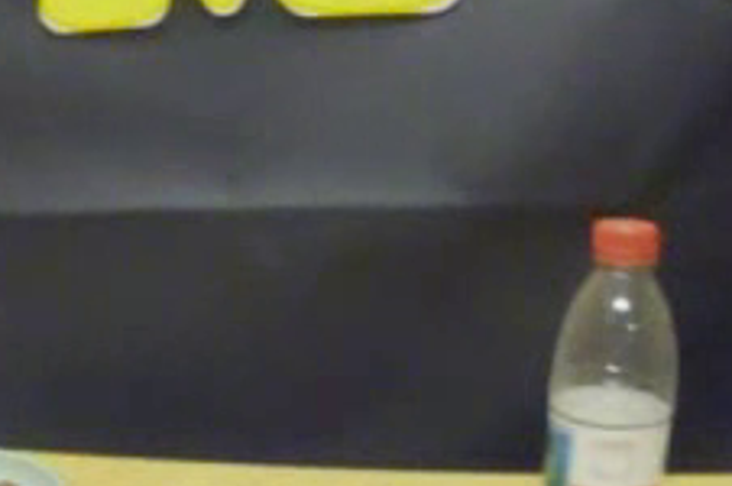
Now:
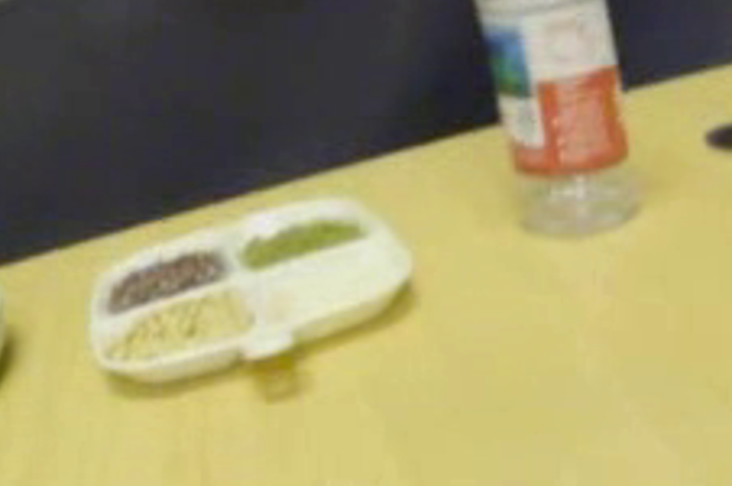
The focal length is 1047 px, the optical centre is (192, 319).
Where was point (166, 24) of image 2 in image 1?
[328, 270]
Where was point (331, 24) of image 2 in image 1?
[469, 328]
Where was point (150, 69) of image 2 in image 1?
[299, 307]
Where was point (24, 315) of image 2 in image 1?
out of view
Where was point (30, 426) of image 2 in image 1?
out of view
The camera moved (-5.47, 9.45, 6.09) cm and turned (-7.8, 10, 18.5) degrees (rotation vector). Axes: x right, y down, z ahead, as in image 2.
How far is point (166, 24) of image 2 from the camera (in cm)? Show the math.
In image 1: (328, 270)
Lens distortion: too large to triangulate
Depth ≈ 79.0 cm
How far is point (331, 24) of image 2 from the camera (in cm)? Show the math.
In image 1: (469, 328)
Lens distortion: too large to triangulate
Depth ≈ 79.7 cm
